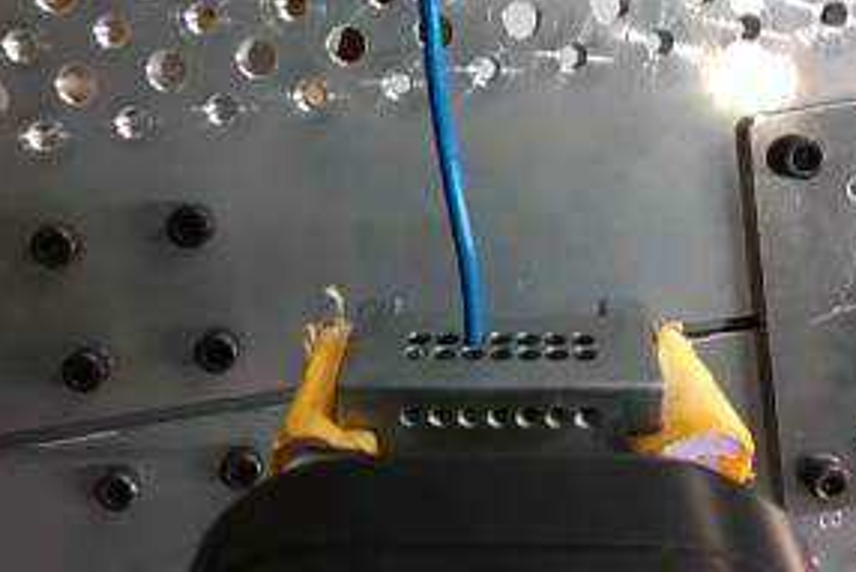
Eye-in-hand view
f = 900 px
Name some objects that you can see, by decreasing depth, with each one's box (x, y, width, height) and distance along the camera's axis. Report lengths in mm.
- black bolt: [799, 455, 51, 48]; 222 mm
- black bolt: [218, 446, 45, 45]; 220 mm
- black bolt: [93, 467, 48, 45]; 218 mm
- black bolt: [192, 329, 47, 45]; 213 mm
- black bolt: [60, 347, 54, 45]; 210 mm
- black bolt: [165, 204, 50, 45]; 206 mm
- black bolt: [30, 225, 54, 45]; 205 mm
- black bolt: [766, 135, 57, 45]; 203 mm

